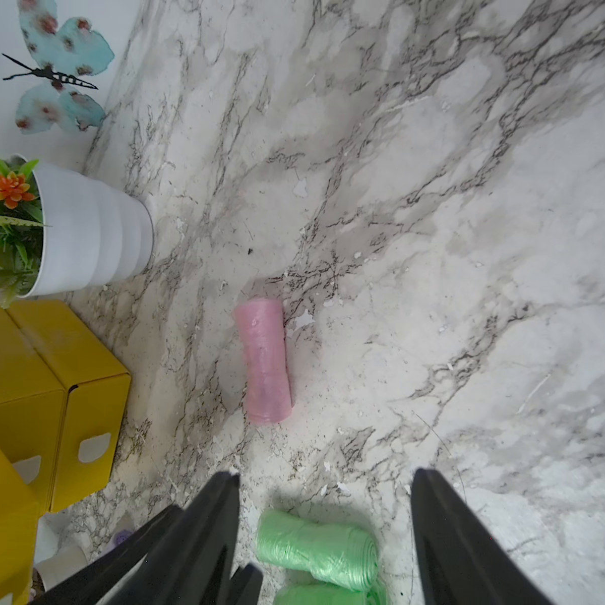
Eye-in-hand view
[request] I'm trying to figure out if the pale pink plastic roll or the yellow drawer at column 93, row 376 is closer to the camera. Which?
[1] the yellow drawer
[2] the pale pink plastic roll
[reply] [2]
[request] Between the yellow drawer at column 93, row 376 and the pale pink plastic roll at column 258, row 316, what's the distance?
[1] 56.8cm
[2] 26.3cm
[3] 38.6cm
[reply] [2]
[request] To pick up the pale pink plastic roll, how wide is it across?
[1] 8.8cm
[2] 3.5cm
[3] 13.9cm
[4] 5.5cm
[reply] [2]
